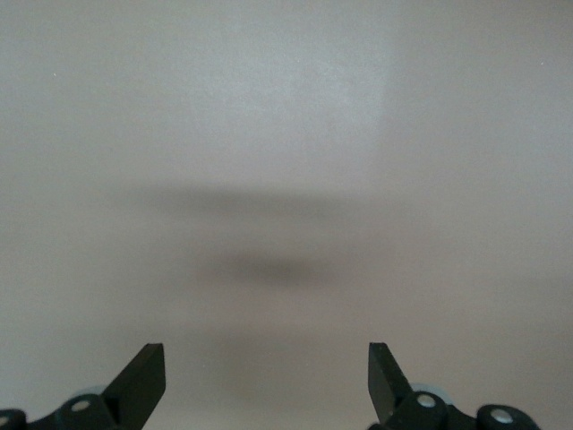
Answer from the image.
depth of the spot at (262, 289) It's roughly 0.462 metres from the lens.
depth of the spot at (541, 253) It's roughly 0.466 metres from the lens.
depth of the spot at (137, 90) It's roughly 0.401 metres from the lens.
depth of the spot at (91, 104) It's roughly 0.402 metres from the lens.
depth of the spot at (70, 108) It's roughly 0.402 metres from the lens.
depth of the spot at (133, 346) It's roughly 0.473 metres from the lens.
